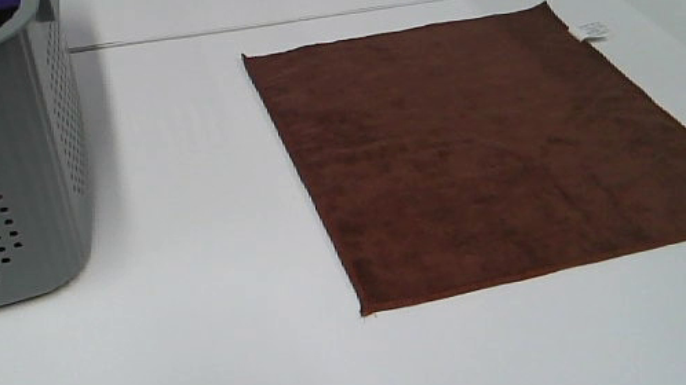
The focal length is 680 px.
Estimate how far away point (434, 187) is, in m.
0.539
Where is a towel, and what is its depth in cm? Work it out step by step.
Location: (475, 154)
Edge pixels: (307, 185), (667, 113)
Size in the image = √((667 − 307)² + (185 − 113)²) = 367 px
Actual size ≈ 32.8 cm
Distance = focal length × actual size / size in the image = 680 × 32.8 / 367 = 60.8 cm
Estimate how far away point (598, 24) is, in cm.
70.2
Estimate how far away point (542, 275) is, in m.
0.479
